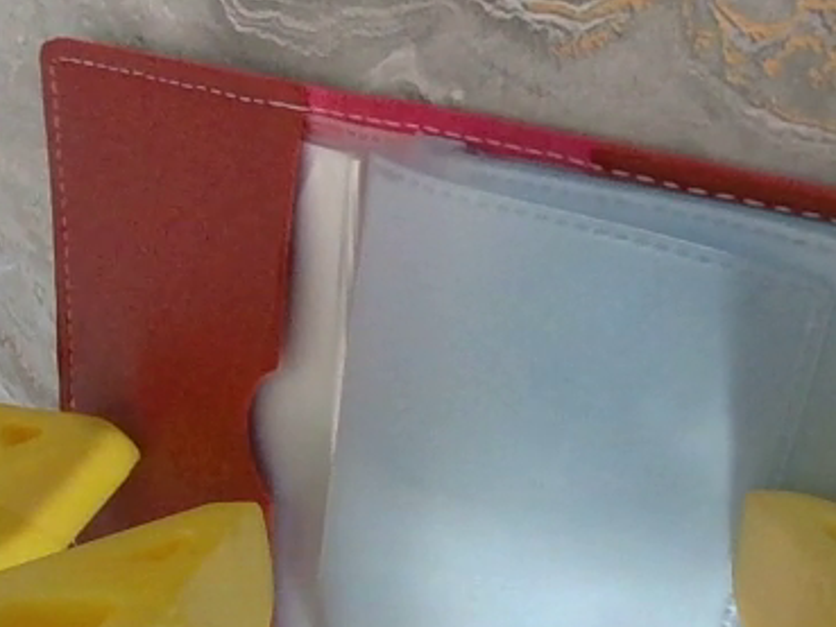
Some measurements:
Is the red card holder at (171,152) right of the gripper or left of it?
Left
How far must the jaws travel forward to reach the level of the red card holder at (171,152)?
6.1 centimetres
